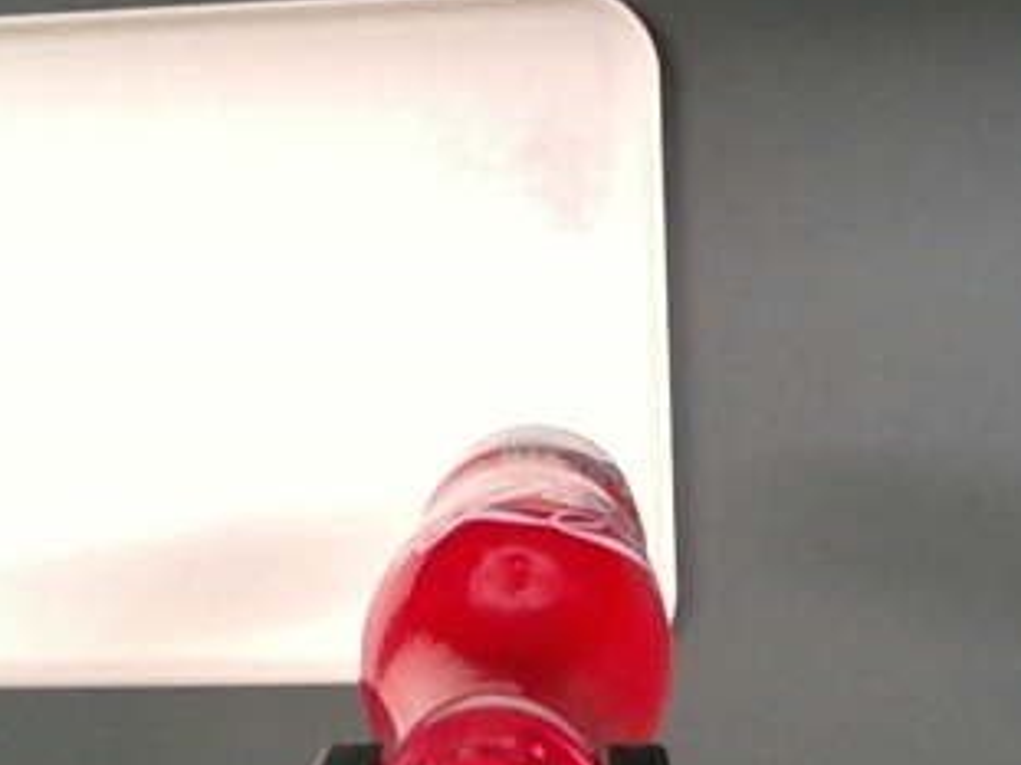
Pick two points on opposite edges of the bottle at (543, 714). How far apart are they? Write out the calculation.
Real size ≈ 4.2 cm
Endpoints: (369, 714), (661, 714)
Size in pixels = 661 - 369 = 292 px
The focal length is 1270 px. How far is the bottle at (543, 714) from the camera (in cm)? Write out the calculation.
Distance from the camera = focal length * real size / size in pixels = 1270 * 4.2 / 292 = 18.3 cm
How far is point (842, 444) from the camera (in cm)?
49.1
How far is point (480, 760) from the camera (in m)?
0.13
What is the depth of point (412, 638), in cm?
17.6
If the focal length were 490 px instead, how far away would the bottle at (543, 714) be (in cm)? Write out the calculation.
Distance from the camera = focal length * real size / size in pixels = 490 * 4.2 / 292 = 7.0 cm
